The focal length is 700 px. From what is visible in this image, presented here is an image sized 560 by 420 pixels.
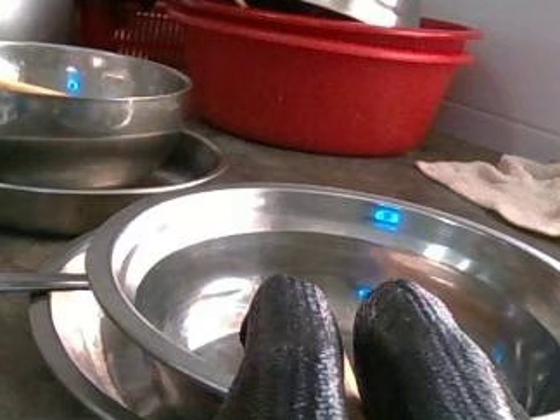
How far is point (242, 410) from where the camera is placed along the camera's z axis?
6.6cm

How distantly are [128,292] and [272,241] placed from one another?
7.6 centimetres

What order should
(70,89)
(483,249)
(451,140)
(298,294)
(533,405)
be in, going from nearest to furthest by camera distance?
(298,294)
(533,405)
(483,249)
(70,89)
(451,140)

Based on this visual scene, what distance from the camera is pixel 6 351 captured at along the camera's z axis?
9.34 inches

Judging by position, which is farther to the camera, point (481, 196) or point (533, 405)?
point (481, 196)

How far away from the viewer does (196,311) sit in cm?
23.8

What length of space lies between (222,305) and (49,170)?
139mm

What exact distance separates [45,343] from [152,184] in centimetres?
18.2

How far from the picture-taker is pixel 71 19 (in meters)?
0.653

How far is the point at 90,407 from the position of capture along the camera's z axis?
0.560ft

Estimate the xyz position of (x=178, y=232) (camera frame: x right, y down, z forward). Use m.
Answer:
(-0.034, 0.008, 0.242)

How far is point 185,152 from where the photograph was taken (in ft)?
1.285

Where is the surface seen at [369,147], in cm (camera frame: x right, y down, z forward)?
(7.5, -5.2, 59.2)

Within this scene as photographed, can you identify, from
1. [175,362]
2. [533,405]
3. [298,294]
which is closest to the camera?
[298,294]

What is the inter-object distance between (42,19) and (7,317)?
41.5 cm

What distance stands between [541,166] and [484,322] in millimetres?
391

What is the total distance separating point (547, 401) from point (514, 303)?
1.77 inches

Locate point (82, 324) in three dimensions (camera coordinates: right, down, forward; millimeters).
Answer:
(-61, 35, 215)

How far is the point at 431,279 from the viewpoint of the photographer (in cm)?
26.4

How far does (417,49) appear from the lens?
1.813 feet

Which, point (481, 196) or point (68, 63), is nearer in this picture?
point (68, 63)

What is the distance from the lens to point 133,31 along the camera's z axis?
0.738 meters

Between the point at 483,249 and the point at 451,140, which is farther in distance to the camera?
the point at 451,140
